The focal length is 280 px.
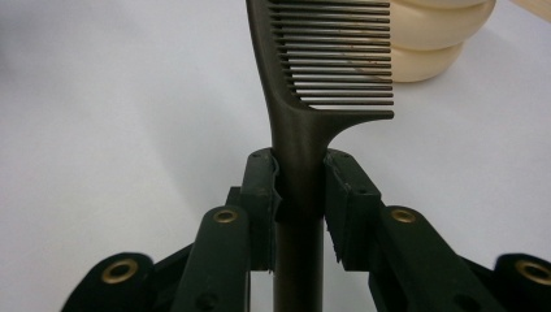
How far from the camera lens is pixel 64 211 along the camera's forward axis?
17.6 centimetres

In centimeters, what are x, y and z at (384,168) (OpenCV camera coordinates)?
(7.5, 0.9, 19.3)

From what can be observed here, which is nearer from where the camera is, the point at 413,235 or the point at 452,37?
the point at 413,235

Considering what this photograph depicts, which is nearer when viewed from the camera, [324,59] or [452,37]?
[324,59]

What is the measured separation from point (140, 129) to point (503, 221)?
0.825ft

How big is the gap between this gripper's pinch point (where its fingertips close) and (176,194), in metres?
0.102

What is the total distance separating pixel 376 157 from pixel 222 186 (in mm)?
107

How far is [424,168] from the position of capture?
194mm

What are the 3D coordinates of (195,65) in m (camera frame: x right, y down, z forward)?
(-0.066, -0.074, 0.233)

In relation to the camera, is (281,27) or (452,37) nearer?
(281,27)

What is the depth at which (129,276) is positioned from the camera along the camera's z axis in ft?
0.181

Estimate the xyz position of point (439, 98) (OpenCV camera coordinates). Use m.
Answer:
(0.131, -0.045, 0.223)

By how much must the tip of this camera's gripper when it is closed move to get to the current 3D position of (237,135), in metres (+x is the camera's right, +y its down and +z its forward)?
(-0.036, -0.021, 0.091)

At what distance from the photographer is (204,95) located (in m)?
0.219

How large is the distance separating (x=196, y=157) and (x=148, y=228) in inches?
2.11

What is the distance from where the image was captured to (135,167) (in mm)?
190

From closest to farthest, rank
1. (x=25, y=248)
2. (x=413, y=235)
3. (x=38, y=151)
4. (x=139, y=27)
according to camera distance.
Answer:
(x=413, y=235) < (x=25, y=248) < (x=38, y=151) < (x=139, y=27)

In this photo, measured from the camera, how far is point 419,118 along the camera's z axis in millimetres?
213

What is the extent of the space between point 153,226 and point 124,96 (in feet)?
0.354

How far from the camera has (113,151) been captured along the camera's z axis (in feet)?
0.641

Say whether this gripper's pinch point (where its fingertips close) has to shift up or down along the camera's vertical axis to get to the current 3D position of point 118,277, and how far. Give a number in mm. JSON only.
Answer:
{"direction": "down", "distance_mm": 17}

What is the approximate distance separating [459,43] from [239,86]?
0.161 m

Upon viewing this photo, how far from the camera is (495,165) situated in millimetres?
196

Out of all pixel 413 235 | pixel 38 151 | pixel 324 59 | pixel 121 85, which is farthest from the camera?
pixel 121 85

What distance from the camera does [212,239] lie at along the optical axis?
0.061 meters

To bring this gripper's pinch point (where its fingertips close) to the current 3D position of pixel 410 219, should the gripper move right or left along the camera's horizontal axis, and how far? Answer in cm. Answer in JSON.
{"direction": "right", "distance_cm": 2.4}

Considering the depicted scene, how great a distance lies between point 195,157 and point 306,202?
0.406ft
